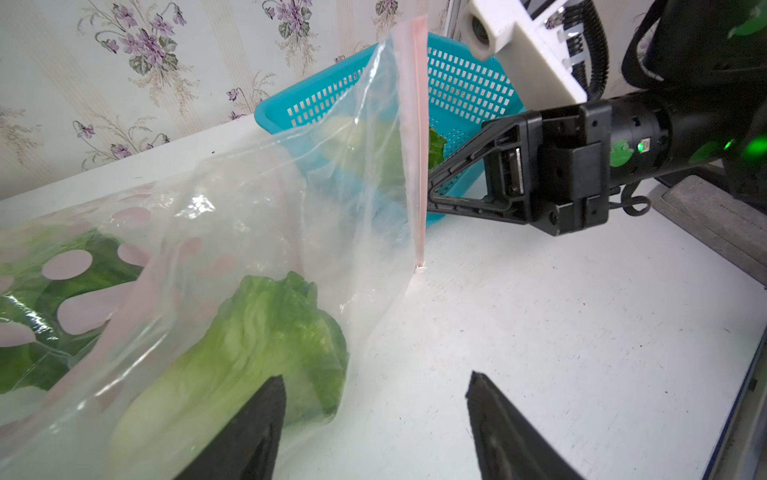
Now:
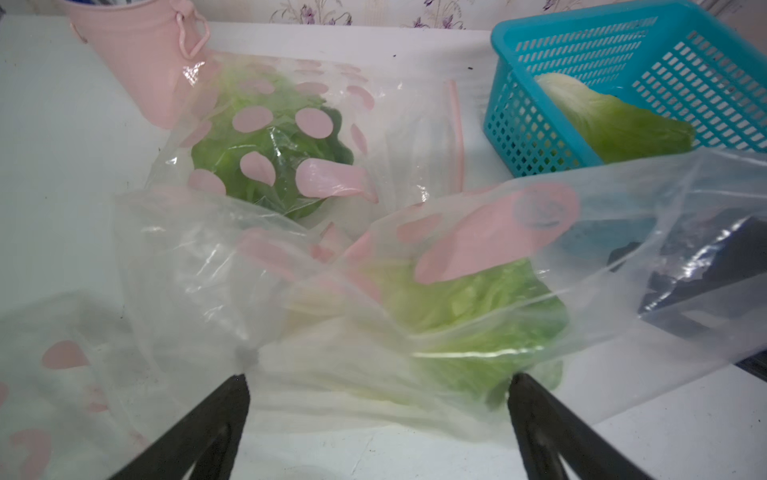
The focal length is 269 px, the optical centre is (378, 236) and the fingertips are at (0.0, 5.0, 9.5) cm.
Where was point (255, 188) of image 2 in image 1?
[30, 350]
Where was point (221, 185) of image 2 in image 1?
out of view
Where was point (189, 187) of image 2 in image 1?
out of view
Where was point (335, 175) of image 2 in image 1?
[102, 302]
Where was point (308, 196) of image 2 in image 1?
[82, 333]
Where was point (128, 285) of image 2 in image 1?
out of view
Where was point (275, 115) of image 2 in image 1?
[16, 277]
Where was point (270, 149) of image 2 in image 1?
[17, 312]
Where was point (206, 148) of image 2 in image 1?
out of view
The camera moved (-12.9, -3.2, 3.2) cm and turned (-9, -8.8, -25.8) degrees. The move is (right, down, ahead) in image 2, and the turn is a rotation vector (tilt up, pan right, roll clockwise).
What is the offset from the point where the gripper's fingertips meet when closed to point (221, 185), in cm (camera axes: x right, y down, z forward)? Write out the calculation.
Match in image 1: out of view, so can't triangulate
Estimated depth ~ 17.5 cm
Right of the camera ~ -10.2 cm
Down from the camera ~ -3.1 cm
From the fingertips = (right, down, depth) - fingertips = (-10.2, -3.1, 17.5) - (0.0, 5.0, 9.5) = (-10.2, -8.1, 8.0) cm
Between the fingers? no
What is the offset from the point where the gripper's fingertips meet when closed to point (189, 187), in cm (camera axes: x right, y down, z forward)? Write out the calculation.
Match in image 1: out of view, so can't triangulate
Estimated depth ~ 17.5 cm
Right of the camera ~ -12.3 cm
Down from the camera ~ -3.0 cm
From the fingertips = (right, down, depth) - fingertips = (-12.3, -3.0, 17.5) - (0.0, 5.0, 9.5) = (-12.3, -8.0, 8.0) cm
Between the fingers? no
